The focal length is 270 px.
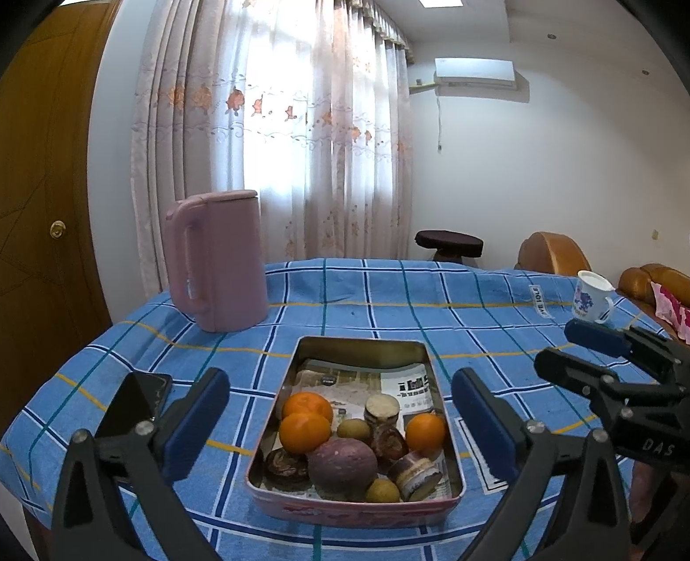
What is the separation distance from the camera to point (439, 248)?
2.084m

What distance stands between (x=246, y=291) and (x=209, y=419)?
338 mm

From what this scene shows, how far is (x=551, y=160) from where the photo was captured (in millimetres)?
1761

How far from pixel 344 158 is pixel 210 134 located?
0.919m

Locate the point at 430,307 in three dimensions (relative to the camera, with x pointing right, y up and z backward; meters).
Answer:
(0.160, -0.049, -0.481)

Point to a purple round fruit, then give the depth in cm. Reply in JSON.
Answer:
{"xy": [342, 464], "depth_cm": 14.9}

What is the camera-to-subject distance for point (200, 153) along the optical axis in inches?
32.13

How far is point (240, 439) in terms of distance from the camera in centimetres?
20.4

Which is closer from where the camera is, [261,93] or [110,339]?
[110,339]

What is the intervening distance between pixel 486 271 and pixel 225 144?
3.370ft

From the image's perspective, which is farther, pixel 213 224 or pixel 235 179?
pixel 235 179

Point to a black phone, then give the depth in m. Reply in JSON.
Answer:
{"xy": [136, 401], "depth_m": 0.213}

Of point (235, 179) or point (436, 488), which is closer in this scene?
point (436, 488)

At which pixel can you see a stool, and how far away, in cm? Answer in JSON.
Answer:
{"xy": [448, 245], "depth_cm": 204.6}

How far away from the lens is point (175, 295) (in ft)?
1.014

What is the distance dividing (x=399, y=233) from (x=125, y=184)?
2.226 metres

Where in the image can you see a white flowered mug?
[591, 297]

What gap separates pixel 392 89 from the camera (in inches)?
75.33

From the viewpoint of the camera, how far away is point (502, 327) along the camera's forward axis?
412 mm

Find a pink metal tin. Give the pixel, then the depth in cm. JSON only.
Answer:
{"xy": [360, 345], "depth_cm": 30.6}

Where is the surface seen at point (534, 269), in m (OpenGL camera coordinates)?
(1.254, 0.091, -1.457)

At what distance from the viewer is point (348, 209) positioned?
1745 mm

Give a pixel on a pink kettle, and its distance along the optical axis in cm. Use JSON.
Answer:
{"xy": [219, 265], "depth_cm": 36.2}
